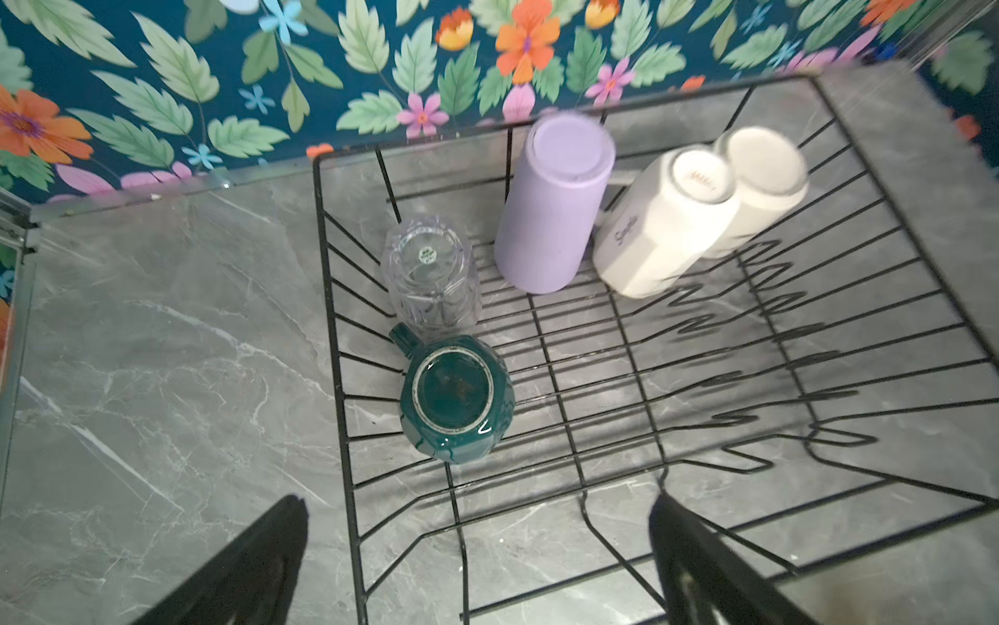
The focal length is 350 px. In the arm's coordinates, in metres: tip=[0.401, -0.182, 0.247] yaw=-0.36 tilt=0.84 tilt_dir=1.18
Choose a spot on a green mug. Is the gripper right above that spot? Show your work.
Green mug: at (456, 402)
Spot straight below the gripper: (474, 475)
Gap right in the image ≈ -0.012 m
Gap up in the image ≈ 0.040 m
Image right, in the arm's axes = (cos(yaw), sin(yaw)) = (cos(-0.36), sin(-0.36)) = (0.936, -0.352)
Image up, in the arm's axes = (-sin(yaw), cos(yaw)) = (0.352, 0.936)
Move = gap right · image right + gap up · image up = -0.012 · (0.936, -0.352) + 0.040 · (0.352, 0.936) = (0.003, 0.042) m
Goal = tip + move = (0.401, -0.182) + (0.003, 0.042) = (0.404, -0.140) m
Distance to move = √(0.003² + 0.042²) = 0.042 m
Lined up (within 0.02 m)? 0.042 ≥ 0.02, so no
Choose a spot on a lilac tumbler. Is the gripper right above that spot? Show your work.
Lilac tumbler: at (567, 157)
Spot straight below the gripper: (474, 475)
Gap right in the image ≈ 0.058 m
Gap up in the image ≈ 0.182 m
Image right, in the arm's axes = (cos(yaw), sin(yaw)) = (cos(-0.36), sin(-0.36)) = (0.936, -0.352)
Image up, in the arm's axes = (-sin(yaw), cos(yaw)) = (0.352, 0.936)
Move = gap right · image right + gap up · image up = 0.058 · (0.936, -0.352) + 0.182 · (0.352, 0.936) = (0.118, 0.150) m
Goal = tip + move = (0.401, -0.182) + (0.118, 0.150) = (0.519, -0.032) m
Distance to move = √(0.118² + 0.150²) = 0.191 m
Lined up (within 0.02 m)? 0.191 ≥ 0.02, so no
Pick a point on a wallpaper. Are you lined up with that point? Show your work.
Wallpaper: at (147, 92)
Spot straight below the gripper: (474, 475)
Gap right in the image ≈ -0.300 m
Gap up in the image ≈ 0.307 m
Image right, in the arm's axes = (cos(yaw), sin(yaw)) = (cos(-0.36), sin(-0.36)) = (0.936, -0.352)
Image up, in the arm's axes = (-sin(yaw), cos(yaw)) = (0.352, 0.936)
Move = gap right · image right + gap up · image up = -0.300 · (0.936, -0.352) + 0.307 · (0.352, 0.936) = (-0.173, 0.393) m
Goal = tip + move = (0.401, -0.182) + (-0.173, 0.393) = (0.228, 0.211) m
Distance to move = √((-0.173)² + 0.393²) = 0.429 m
Lined up (within 0.02 m)? 0.429 ≥ 0.02, so no
